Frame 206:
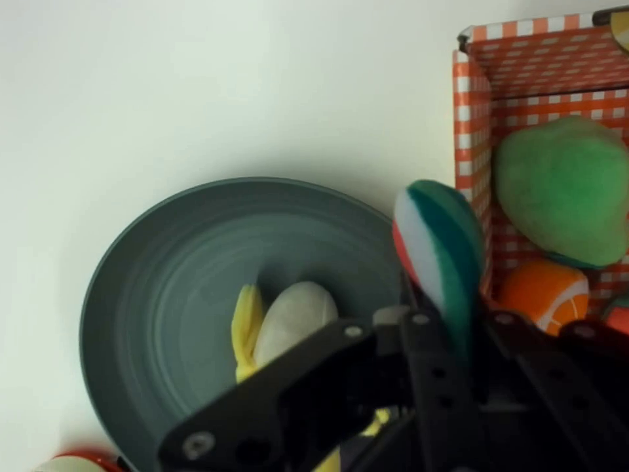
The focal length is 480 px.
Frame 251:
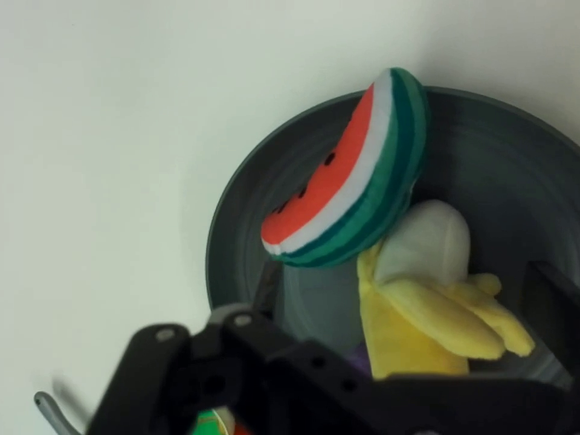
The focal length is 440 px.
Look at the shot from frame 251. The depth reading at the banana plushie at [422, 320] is 7.8 inches.
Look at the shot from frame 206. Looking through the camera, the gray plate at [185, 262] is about 12.6 inches away.
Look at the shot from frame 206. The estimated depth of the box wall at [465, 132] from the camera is 7.1 inches.
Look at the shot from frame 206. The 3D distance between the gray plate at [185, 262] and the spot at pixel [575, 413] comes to 10.7 inches.
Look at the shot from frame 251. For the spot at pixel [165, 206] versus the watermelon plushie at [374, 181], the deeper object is the spot at pixel [165, 206].
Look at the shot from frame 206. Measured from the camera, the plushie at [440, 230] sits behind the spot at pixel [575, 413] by 2.5 inches.
